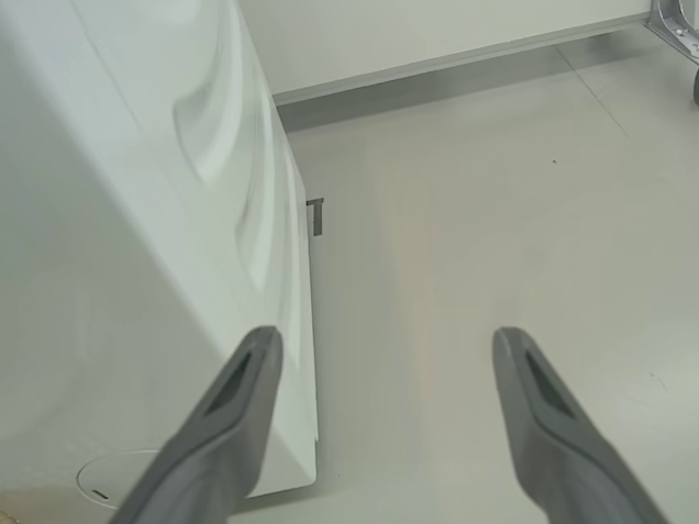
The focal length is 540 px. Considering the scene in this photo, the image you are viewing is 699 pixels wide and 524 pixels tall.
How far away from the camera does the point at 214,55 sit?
1.361 feet

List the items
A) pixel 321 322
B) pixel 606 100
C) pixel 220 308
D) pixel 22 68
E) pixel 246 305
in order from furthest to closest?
1. pixel 606 100
2. pixel 321 322
3. pixel 246 305
4. pixel 220 308
5. pixel 22 68

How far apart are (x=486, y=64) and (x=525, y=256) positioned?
1.476ft

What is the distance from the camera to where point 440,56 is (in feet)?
2.578

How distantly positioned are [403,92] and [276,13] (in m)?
0.245

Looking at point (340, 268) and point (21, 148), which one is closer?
point (21, 148)

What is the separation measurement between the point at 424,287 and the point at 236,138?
0.251 meters

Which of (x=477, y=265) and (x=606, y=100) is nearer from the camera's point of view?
(x=477, y=265)

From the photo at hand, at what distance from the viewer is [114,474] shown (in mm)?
359

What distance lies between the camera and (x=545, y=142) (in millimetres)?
710

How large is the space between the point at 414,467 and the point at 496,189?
0.370 m

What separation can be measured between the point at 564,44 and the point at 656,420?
2.236 ft

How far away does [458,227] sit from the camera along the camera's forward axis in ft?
2.052

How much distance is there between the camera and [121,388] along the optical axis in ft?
0.976

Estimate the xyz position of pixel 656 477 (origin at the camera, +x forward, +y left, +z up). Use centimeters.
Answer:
(38.2, -22.6, -15.8)

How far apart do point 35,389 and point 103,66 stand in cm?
17.5

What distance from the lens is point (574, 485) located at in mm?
69

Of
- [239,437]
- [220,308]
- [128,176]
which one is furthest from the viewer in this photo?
[220,308]

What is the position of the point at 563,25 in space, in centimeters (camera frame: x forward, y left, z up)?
(76.8, -30.1, 33.2)

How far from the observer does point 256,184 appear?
0.452 meters

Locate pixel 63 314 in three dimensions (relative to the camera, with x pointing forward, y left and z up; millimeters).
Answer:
(257, 135, -25)

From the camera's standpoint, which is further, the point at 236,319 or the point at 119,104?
the point at 236,319

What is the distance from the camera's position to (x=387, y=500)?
41.1cm
